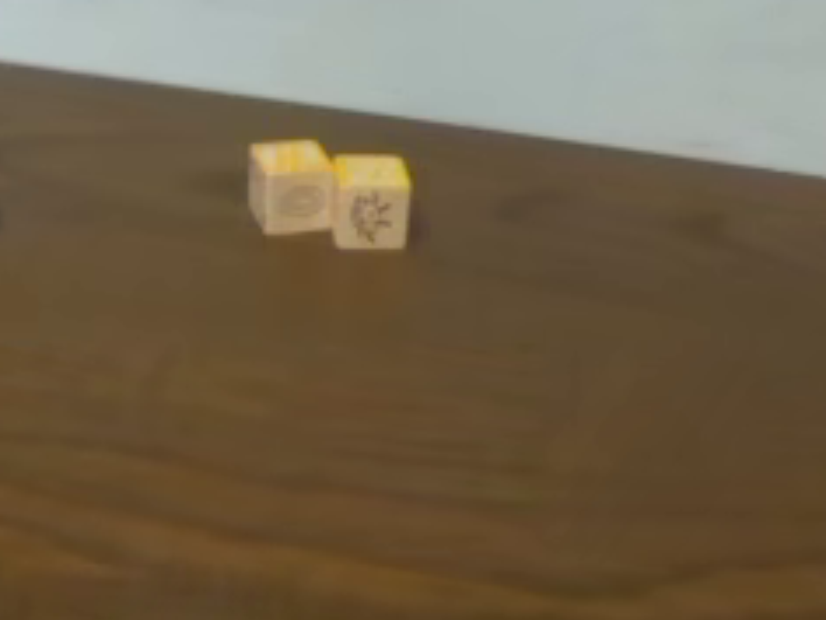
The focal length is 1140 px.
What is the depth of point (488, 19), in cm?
57.3
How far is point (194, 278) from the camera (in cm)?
44.2
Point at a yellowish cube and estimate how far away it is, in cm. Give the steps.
Position in the image: (369, 173)
Edge pixels: (372, 155), (372, 246)
Size in the image = 246 − 155 = 91 px
True size ≈ 3.8 cm
Depth = focal length × true size ÷ size in the image = 1140 × 3.8 ÷ 91 = 47.6 cm
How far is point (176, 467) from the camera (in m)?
0.35
